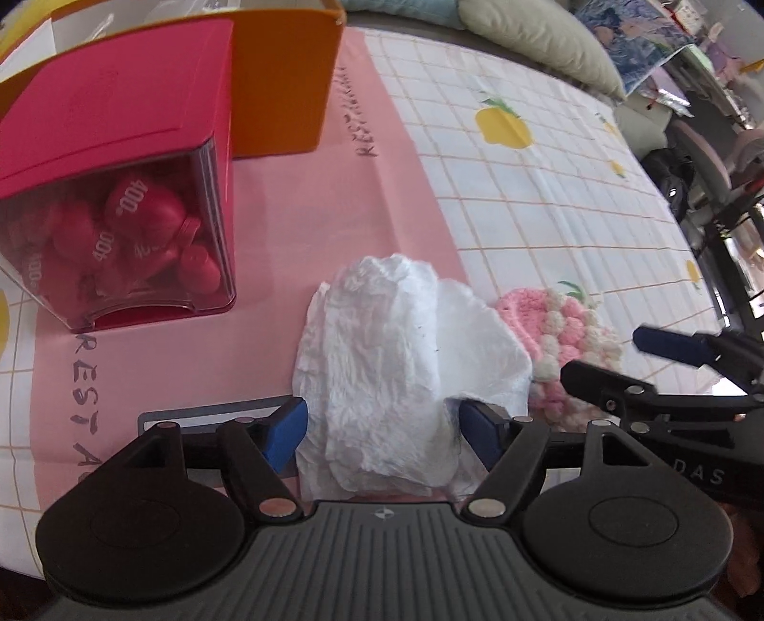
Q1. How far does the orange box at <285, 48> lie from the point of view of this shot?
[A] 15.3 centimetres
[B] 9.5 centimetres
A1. [A] 15.3 centimetres

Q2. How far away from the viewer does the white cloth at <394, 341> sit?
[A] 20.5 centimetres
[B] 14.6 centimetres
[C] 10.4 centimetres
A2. [B] 14.6 centimetres

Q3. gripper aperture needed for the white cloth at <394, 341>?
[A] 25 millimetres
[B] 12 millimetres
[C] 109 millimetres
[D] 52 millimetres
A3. [C] 109 millimetres

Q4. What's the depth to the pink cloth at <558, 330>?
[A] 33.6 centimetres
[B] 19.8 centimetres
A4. [B] 19.8 centimetres

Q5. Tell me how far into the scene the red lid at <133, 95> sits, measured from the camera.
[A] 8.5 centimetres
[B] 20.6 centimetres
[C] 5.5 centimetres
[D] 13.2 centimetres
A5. [A] 8.5 centimetres

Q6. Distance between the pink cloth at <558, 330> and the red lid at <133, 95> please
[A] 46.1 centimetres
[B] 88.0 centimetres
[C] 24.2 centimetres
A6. [C] 24.2 centimetres

